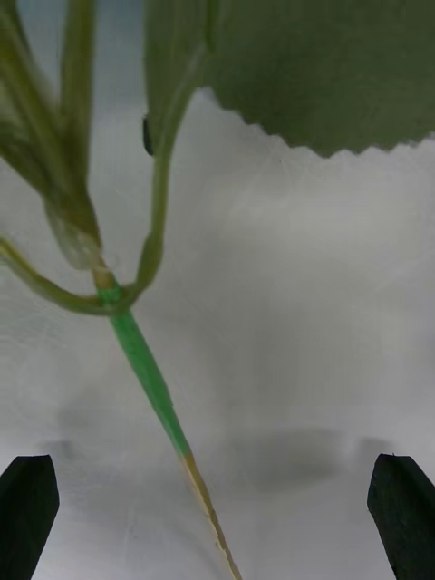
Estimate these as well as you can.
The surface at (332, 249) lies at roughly 95 mm from the camera.
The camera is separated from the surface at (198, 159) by 87 mm.
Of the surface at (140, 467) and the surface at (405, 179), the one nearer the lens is the surface at (405, 179).
